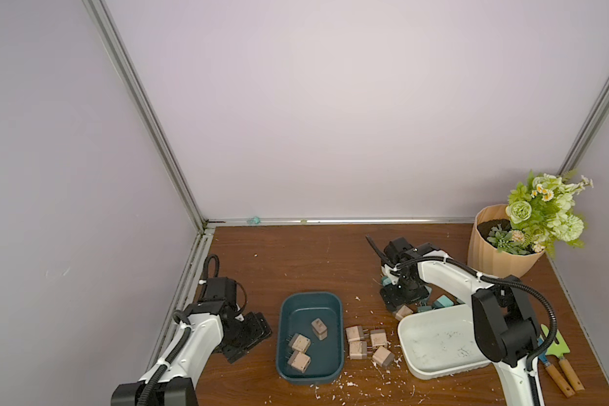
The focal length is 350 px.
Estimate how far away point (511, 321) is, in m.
0.605
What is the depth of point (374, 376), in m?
0.891
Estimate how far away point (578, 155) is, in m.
1.025
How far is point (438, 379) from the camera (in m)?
0.880
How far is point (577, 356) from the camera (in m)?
0.937
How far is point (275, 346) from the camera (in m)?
0.878
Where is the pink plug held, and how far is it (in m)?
(299, 341), 0.916 m
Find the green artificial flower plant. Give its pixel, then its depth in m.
(539, 211), 0.871 m
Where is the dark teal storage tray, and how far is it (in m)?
(298, 311), 0.995 m
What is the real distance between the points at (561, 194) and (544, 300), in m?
0.435
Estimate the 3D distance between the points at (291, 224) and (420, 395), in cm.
70.5
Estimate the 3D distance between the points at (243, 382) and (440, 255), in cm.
57.4
